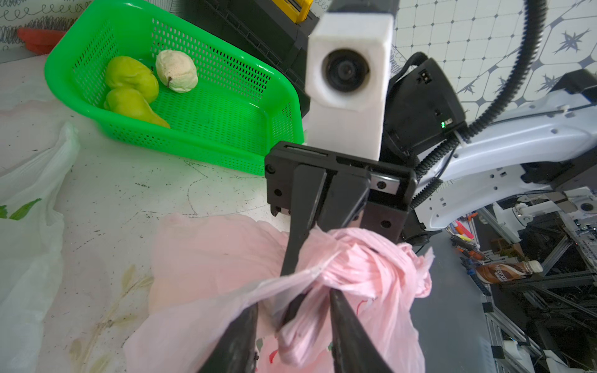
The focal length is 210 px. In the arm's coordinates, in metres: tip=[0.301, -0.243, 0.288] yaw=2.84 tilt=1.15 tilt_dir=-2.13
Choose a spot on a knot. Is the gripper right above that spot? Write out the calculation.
Knot: pixel (364, 267)
Spot straight below the gripper: (294, 299)
Error right in the picture ≈ 0.023 m
Error up in the picture ≈ 0.011 m
Picture right, in the arm's axes = (cos(yaw), sin(yaw)) = (cos(2.84), sin(2.84)) = (-0.955, 0.297)
Picture up, in the arm's axes = (-sin(yaw), cos(yaw)) = (-0.297, -0.955)
Move = error right · picture right + error up · picture up = 0.023 · (-0.955, 0.297) + 0.011 · (-0.297, -0.955) = (-0.025, -0.004) m
New position = tip + move = (0.301, -0.243) + (-0.025, -0.004) = (0.276, -0.247) m
Distance to move = √((-0.025)² + (-0.004)²) = 0.025 m
Lined up (within 0.02 m)? 0.025 ≥ 0.02, so no
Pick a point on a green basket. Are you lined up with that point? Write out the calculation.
Green basket: pixel (206, 146)
Spot straight below the gripper: (294, 299)
Error right in the picture ≈ -0.055 m
Error up in the picture ≈ 0.210 m
Picture right, in the arm's axes = (cos(yaw), sin(yaw)) = (cos(2.84), sin(2.84)) = (-0.955, 0.297)
Picture up, in the arm's axes = (-sin(yaw), cos(yaw)) = (-0.297, -0.955)
Move = error right · picture right + error up · picture up = -0.055 · (-0.955, 0.297) + 0.210 · (-0.297, -0.955) = (-0.010, -0.217) m
New position = tip + move = (0.301, -0.243) + (-0.010, -0.217) = (0.291, -0.460) m
Distance to move = √((-0.010)² + (-0.217)²) = 0.217 m
Lined up (within 0.02 m)? 0.217 ≥ 0.02, so no
